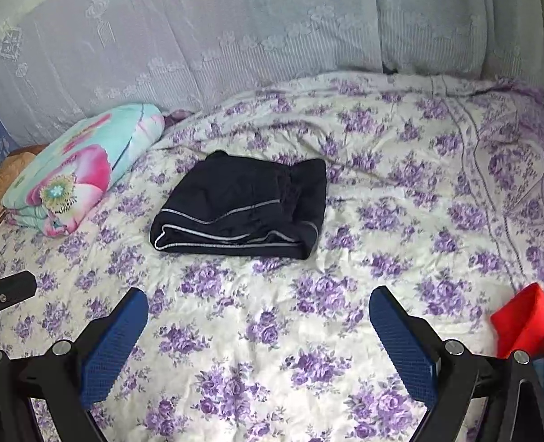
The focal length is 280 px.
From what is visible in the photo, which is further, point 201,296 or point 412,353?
point 201,296

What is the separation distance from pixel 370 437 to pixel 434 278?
209 mm

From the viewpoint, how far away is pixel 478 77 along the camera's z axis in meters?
0.43

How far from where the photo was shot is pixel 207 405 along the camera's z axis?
0.23 metres

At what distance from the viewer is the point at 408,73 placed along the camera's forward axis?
47.6 cm

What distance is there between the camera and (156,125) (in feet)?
2.24

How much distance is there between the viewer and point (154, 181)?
57.4 cm

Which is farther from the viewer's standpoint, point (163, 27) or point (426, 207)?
point (163, 27)

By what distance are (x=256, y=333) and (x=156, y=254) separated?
0.22 meters

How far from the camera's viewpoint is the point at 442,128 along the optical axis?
0.41 meters

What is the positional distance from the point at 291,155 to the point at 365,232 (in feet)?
0.75

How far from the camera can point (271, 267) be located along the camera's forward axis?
0.36 metres

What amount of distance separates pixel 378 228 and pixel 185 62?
59.4cm

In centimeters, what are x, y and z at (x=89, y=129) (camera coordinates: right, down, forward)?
(-49.3, -24.5, 60.3)

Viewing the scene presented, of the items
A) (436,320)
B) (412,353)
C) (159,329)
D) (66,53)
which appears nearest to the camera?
(412,353)

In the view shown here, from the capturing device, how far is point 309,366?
255mm

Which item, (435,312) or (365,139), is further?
(365,139)

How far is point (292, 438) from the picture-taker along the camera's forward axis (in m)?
0.20

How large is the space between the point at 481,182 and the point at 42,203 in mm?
858

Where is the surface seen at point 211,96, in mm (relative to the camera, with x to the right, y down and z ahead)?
(-153, -319, 647)

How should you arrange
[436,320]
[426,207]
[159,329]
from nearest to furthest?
[436,320] → [159,329] → [426,207]

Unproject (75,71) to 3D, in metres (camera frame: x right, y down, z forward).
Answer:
(-0.622, -0.473, 0.618)

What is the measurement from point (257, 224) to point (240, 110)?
1.011 feet
